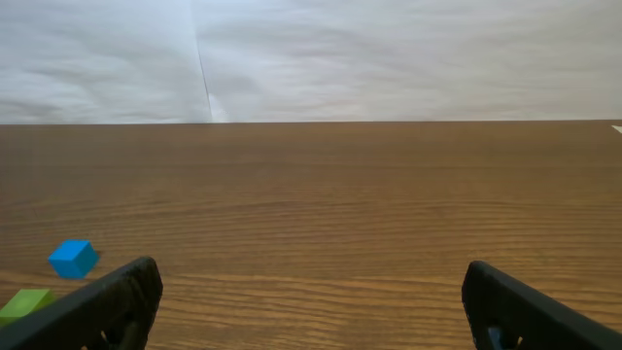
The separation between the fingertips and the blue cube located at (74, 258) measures three hundred sixteen millimetres.
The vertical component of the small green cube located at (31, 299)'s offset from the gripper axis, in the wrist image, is one hundred forty-two millimetres down.
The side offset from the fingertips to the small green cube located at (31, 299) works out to two hundred thirty-five millimetres to the left.
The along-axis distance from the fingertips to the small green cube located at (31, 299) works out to one hundred eight millimetres.
